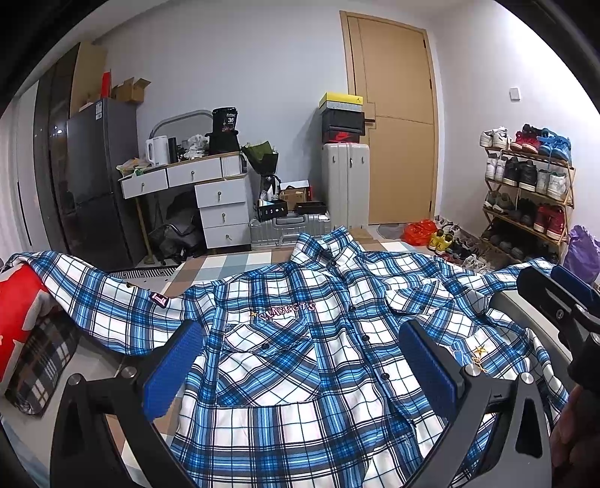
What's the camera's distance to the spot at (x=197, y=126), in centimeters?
Estimated at 143.0 cm.
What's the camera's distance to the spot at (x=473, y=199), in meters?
It's roughly 1.415 m from the lens.
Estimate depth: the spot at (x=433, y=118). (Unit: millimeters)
About 1525 mm.
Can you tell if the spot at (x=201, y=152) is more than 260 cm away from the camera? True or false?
false
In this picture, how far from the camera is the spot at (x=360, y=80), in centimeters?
The spot at (x=360, y=80) sits about 138.5 cm away.
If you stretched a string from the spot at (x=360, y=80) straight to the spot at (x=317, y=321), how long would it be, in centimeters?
approx 186.1 cm
